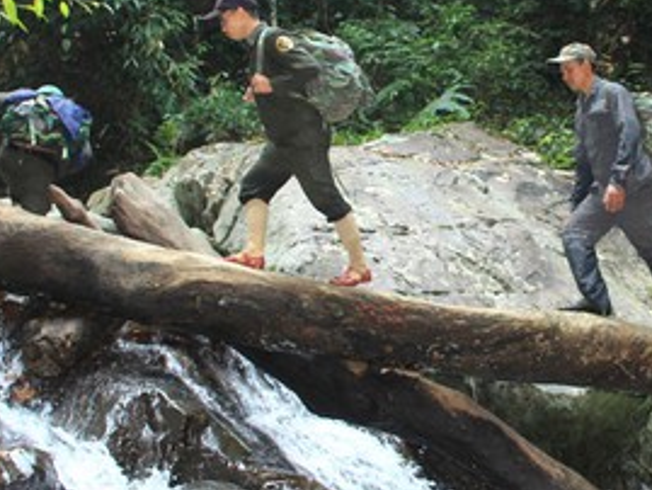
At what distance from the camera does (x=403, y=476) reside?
862 centimetres

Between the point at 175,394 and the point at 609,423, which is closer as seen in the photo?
the point at 175,394

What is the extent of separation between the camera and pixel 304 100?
748 cm

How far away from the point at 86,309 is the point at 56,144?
4.63 feet

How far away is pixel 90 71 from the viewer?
15.1 m

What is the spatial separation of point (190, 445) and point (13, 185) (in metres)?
2.84

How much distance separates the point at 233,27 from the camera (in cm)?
750

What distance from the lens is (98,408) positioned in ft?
24.7

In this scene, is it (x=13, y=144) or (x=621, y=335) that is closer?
(x=621, y=335)

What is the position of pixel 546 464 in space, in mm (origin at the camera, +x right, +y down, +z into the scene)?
(1360, 1352, 7323)

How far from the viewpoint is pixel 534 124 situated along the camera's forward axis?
13594mm

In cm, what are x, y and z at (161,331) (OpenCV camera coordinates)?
(-110, 58, 831)

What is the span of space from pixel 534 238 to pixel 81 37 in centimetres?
667

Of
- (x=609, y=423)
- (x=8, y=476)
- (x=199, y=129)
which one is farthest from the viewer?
(x=199, y=129)

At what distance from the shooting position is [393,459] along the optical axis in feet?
28.5

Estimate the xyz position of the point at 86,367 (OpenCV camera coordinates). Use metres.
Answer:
(-1.52, 0.78, 7.97)

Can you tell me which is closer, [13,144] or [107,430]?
[107,430]

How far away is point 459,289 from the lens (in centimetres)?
988

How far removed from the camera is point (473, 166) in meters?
12.1

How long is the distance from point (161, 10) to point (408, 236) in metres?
5.44

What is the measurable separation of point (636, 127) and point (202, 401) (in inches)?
129

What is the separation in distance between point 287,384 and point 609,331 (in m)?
2.14

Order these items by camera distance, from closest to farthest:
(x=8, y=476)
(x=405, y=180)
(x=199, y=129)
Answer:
1. (x=8, y=476)
2. (x=405, y=180)
3. (x=199, y=129)
